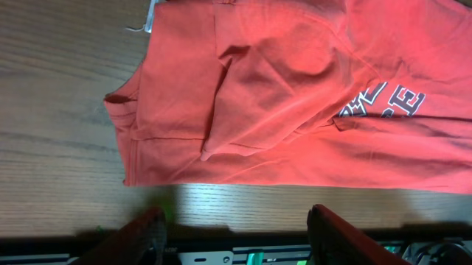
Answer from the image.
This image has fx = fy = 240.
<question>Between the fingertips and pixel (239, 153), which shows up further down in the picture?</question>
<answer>The fingertips</answer>
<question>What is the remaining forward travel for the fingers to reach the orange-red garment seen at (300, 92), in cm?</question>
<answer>19.0 cm</answer>
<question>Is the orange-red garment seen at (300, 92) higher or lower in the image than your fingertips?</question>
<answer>Higher</answer>
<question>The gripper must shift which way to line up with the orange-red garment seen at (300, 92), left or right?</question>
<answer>Right</answer>
